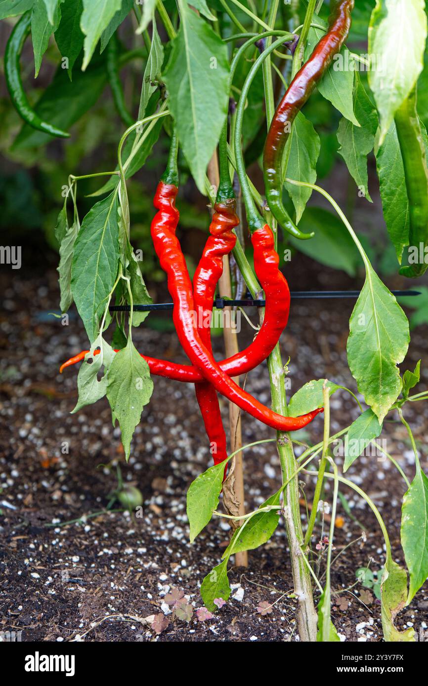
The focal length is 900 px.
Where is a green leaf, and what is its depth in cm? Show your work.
Pixel: (377, 344)
Endpoints: (367, 260), (380, 421)
Size in the image = √((380 - 367)² + (421 - 260)²) = 162 px
Real size ≈ 9.1 cm
Depth = focal length · real size / size in the image = 900 · 9.1 / 162 = 50.6 cm
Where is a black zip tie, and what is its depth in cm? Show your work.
Pixel: (262, 302)
Endpoints: (108, 307), (416, 291)
Size in the image = √((416 - 108)² + (307 - 291)²) = 308 px
Real size ≈ 18.8 cm
Depth = focal length · real size / size in the image = 900 · 18.8 / 308 = 54.9 cm
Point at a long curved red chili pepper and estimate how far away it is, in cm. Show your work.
Pixel: (203, 314)
Endpoints: (214, 460), (216, 203)
Size in the image = √((216 - 214)² + (460 - 203)²) = 257 px
Real size ≈ 15.1 cm
Depth = focal length · real size / size in the image = 900 · 15.1 / 257 = 52.9 cm
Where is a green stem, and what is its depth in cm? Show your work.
Pixel: (320, 475)
Endpoints: (306, 547), (327, 391)
Size in the image = √((327 - 306)² + (547 - 391)²) = 157 px
Real size ≈ 8.7 cm
Depth = focal length · real size / size in the image = 900 · 8.7 / 157 = 49.9 cm
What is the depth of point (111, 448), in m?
0.800
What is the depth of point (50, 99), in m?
0.767
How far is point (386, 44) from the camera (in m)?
0.439
